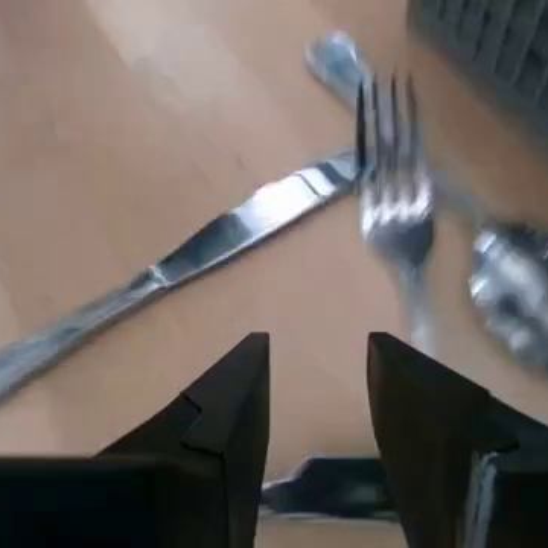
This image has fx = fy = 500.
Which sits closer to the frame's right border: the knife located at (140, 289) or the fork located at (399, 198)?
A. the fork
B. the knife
A. the fork
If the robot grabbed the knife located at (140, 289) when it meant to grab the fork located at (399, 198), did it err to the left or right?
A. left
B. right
A. left
